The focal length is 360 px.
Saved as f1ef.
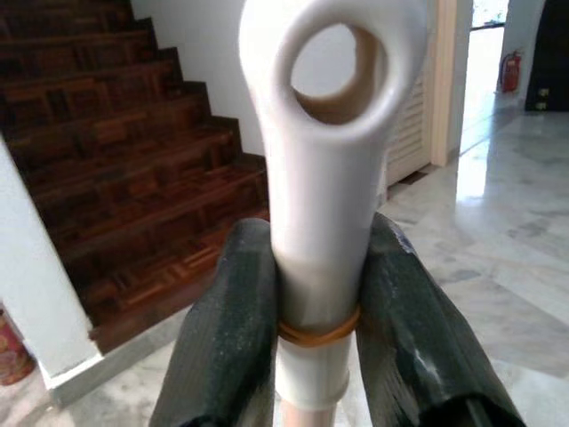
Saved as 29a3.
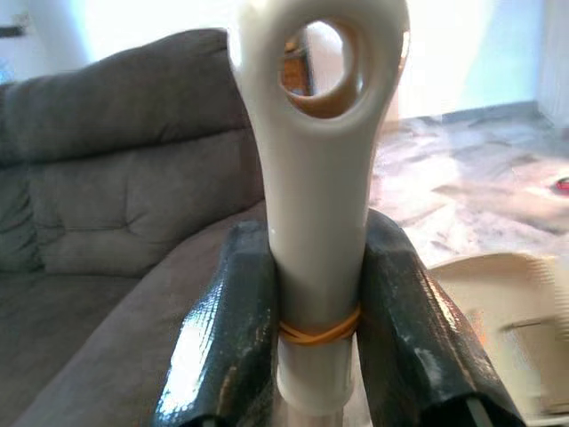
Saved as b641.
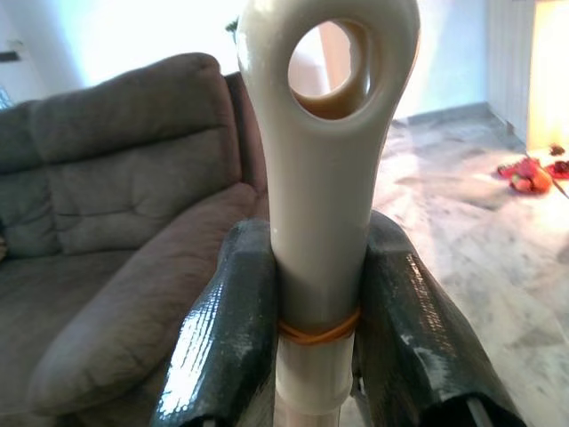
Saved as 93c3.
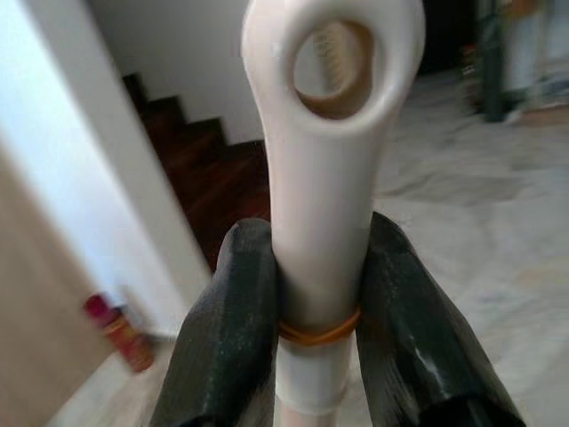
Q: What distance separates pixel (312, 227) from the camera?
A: 6.7 centimetres
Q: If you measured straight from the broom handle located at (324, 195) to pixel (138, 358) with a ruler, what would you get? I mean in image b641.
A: 60.7 centimetres
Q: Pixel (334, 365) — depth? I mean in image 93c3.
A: 9.2 centimetres
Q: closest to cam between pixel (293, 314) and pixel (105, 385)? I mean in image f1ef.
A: pixel (293, 314)
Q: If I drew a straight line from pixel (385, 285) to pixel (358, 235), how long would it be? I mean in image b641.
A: 1.1 centimetres
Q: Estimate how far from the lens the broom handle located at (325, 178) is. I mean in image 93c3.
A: 6.2 centimetres
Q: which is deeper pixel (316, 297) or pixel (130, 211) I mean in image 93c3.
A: pixel (130, 211)
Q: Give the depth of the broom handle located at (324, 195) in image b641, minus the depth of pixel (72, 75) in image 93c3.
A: -75.0 centimetres
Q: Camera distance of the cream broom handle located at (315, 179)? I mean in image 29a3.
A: 6.2 centimetres
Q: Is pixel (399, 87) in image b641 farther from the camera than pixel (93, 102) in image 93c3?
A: no
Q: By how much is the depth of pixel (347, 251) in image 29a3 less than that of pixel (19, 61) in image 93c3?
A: 77.9 centimetres
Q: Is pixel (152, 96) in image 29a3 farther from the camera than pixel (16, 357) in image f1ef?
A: no
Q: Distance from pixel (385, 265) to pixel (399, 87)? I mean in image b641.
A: 3.3 centimetres
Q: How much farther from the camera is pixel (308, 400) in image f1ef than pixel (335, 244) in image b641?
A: 3.2 centimetres
